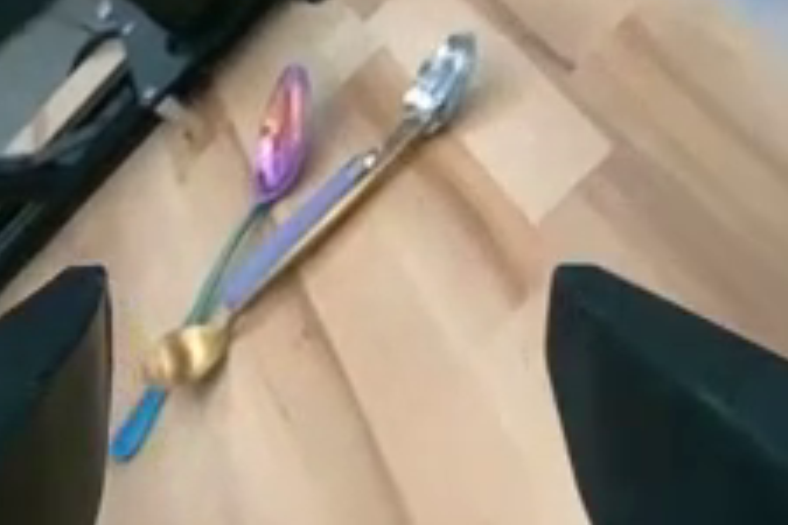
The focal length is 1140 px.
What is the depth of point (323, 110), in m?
0.58
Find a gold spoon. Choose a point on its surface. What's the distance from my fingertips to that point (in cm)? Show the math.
Where the fingertips would meet: at (348, 306), depth: about 10.9 cm
Gold spoon: at (190, 351), depth: about 51.5 cm
Forward = object depth - fingertip depth = 51.5 - 10.9 = 40.6 cm
Right of the fingertips: about -3.2 cm
Down from the fingertips: about 9.0 cm
Total distance = sqrt(forward^2 + right^2 + down^2) = sqrt(40.6^2 + (-3.2)^2 + 9.0^2) = 41.7 cm
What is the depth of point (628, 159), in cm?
40.5
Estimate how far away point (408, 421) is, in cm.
40.7
